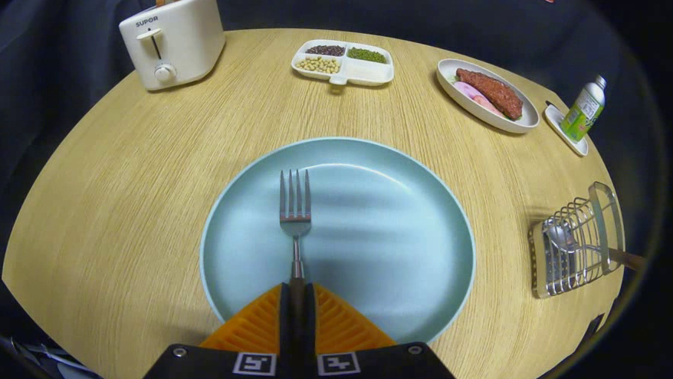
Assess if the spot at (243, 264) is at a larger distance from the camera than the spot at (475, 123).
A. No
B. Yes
A
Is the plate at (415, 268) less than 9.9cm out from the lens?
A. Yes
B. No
B
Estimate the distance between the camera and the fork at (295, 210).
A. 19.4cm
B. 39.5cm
A
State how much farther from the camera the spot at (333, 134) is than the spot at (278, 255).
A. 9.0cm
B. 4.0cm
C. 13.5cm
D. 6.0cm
A
